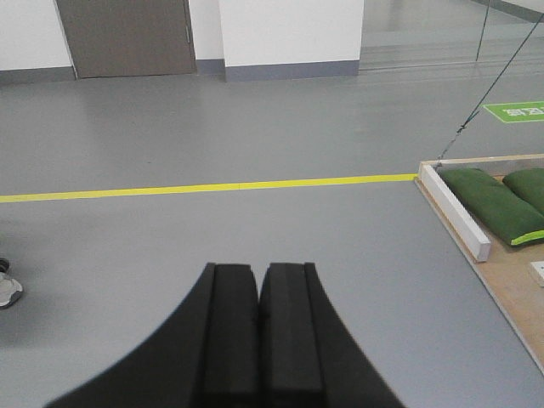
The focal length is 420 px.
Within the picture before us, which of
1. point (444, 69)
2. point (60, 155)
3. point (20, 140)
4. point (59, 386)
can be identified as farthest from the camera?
point (444, 69)

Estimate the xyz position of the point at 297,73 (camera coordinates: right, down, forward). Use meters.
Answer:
(0.261, -0.809, 3.044)

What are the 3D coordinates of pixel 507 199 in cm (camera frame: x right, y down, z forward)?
(86.0, 5.1, 148.0)

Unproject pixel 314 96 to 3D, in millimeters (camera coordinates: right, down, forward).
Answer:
(342, -572, 2711)

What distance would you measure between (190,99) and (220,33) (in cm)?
67.0

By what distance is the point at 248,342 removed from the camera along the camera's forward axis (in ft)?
0.335

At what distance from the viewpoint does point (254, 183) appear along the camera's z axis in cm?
185.1

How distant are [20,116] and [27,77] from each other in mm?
762

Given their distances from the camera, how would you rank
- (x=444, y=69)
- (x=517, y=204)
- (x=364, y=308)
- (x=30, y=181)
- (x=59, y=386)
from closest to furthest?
(x=59, y=386), (x=364, y=308), (x=517, y=204), (x=30, y=181), (x=444, y=69)

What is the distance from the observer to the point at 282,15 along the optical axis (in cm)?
284.6

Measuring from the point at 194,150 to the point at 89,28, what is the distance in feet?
5.325

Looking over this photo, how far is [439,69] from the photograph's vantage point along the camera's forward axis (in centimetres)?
303.1

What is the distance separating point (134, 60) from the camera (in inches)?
126.79

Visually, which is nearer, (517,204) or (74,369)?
(74,369)

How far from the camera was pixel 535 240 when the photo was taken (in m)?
1.410

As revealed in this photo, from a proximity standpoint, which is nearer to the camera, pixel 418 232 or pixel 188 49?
pixel 418 232

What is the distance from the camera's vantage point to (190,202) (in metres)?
1.751

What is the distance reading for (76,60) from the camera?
10.561ft

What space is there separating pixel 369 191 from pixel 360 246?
358mm

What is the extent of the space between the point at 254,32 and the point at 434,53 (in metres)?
1.379

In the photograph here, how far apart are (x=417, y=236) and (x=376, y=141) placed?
75.7 centimetres

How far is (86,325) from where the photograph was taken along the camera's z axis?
1.239 meters

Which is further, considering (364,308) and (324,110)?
(324,110)
